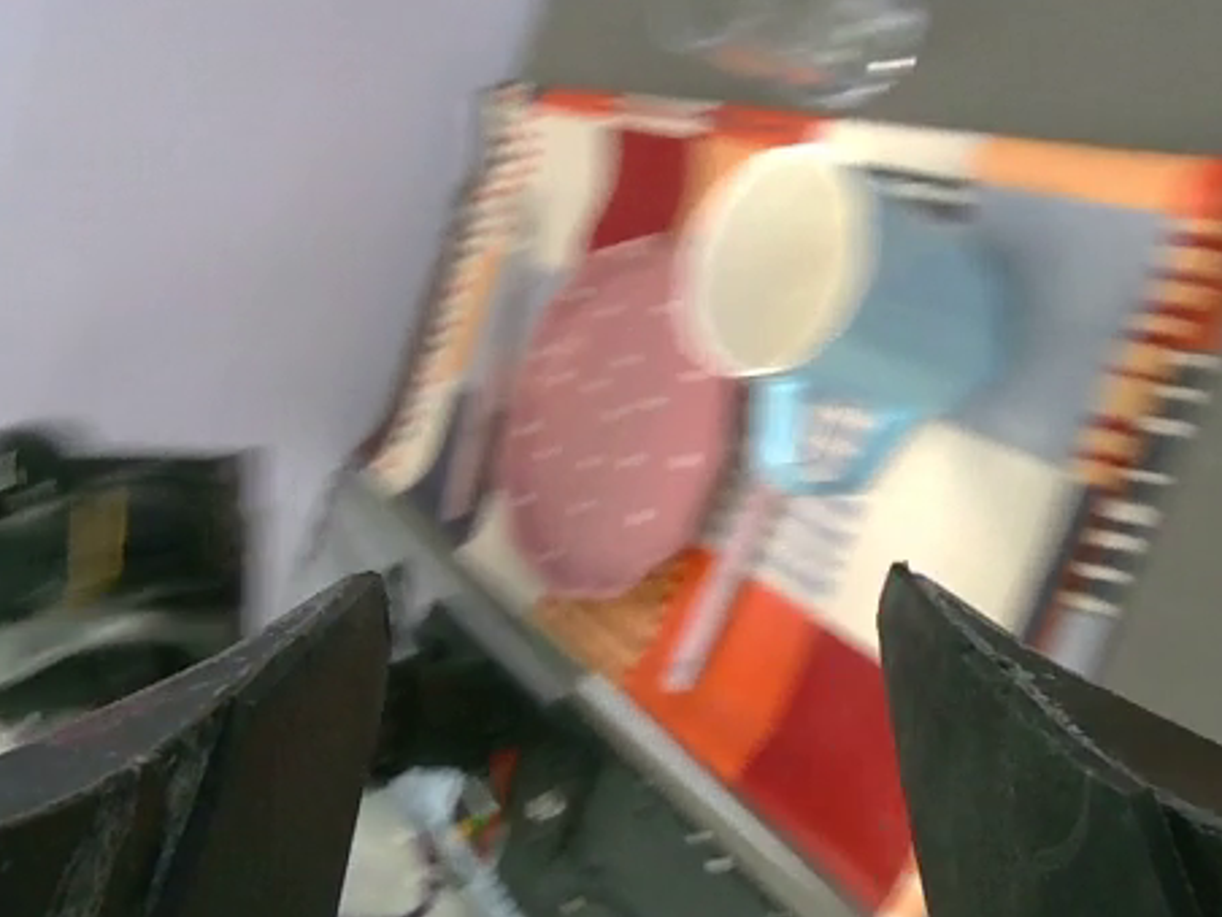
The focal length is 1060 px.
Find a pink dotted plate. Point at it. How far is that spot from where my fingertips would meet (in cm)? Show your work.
Where the fingertips would meet: pixel (635, 593), depth ≈ 14.9 cm
Pink dotted plate: pixel (617, 442), depth ≈ 57.3 cm
Ahead = object depth - fingertip depth = 57.3 - 14.9 = 42.4 cm
Right of the fingertips ≈ -2.0 cm
Down from the fingertips ≈ -2.4 cm
Distance = √(ahead² + right² + down²) = √(42.4² + (-2.0)² + (-2.4)²) = 42.5 cm
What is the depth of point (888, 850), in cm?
40.3
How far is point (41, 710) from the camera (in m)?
0.26
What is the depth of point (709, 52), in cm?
46.8
